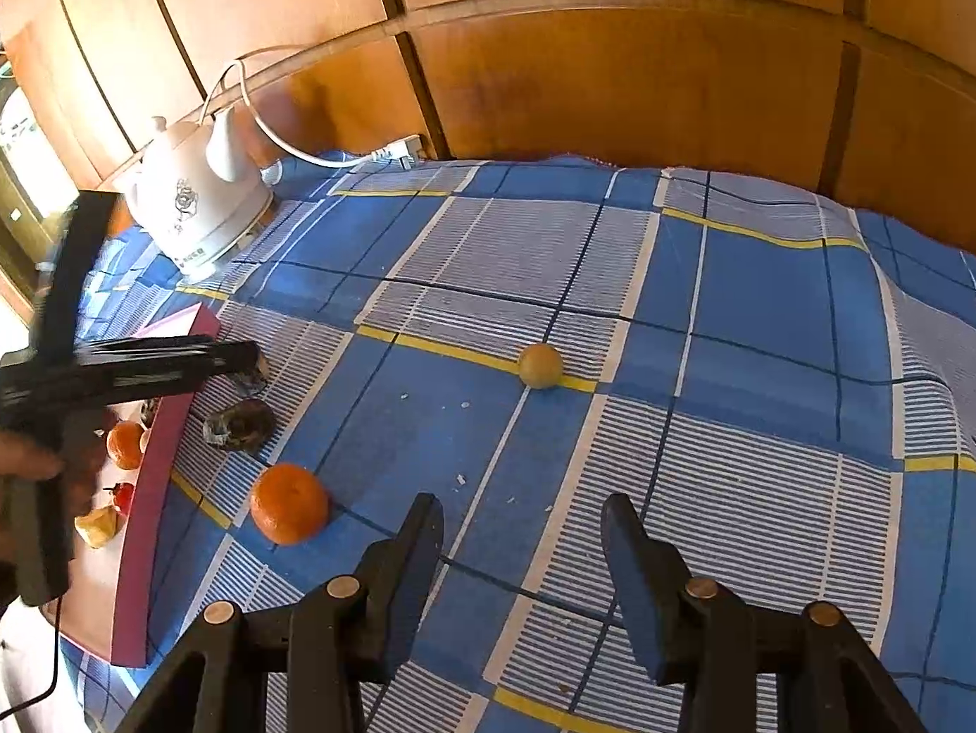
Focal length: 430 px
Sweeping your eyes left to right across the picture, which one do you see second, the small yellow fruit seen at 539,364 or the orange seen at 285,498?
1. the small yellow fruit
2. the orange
1

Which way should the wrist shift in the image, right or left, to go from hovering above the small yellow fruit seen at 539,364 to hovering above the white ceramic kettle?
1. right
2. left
2

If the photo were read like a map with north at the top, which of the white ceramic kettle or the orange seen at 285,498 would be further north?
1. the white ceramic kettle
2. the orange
1

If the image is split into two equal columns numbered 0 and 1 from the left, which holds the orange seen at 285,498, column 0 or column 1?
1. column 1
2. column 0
2

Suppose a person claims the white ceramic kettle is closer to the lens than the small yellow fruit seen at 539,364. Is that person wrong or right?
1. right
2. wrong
2

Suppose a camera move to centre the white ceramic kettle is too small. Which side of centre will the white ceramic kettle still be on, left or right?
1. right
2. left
2

